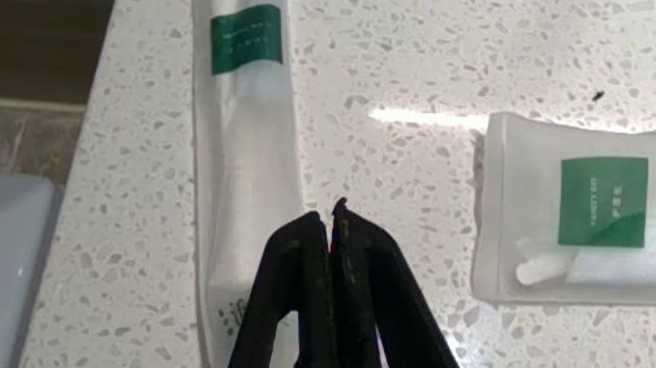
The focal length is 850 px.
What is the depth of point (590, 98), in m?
0.311
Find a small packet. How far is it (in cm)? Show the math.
Location: (613, 211)
Edge pixels: (618, 303), (622, 133)
Size in pixels = sqrt((622 - 618)^2 + (303 - 133)^2) = 170 px
Actual size ≈ 5.4 cm
Distance = focal length * actual size / size in pixels = 850 * 5.4 / 170 = 27.0 cm
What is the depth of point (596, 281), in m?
0.266
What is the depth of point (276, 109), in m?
0.296
